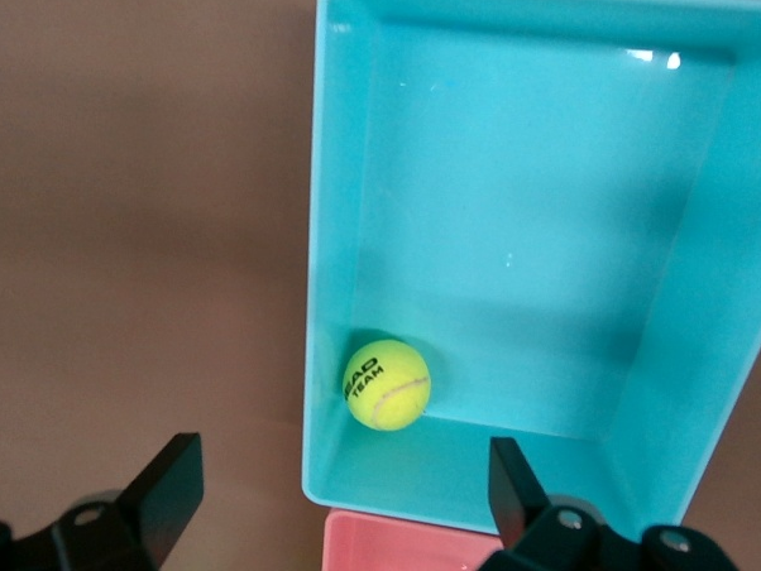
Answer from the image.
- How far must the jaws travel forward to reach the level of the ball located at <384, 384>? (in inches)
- Approx. 7.0 inches.
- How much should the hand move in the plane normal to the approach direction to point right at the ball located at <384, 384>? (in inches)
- Right by 0.6 inches; down by 1.7 inches.
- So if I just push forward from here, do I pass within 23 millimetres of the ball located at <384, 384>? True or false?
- False
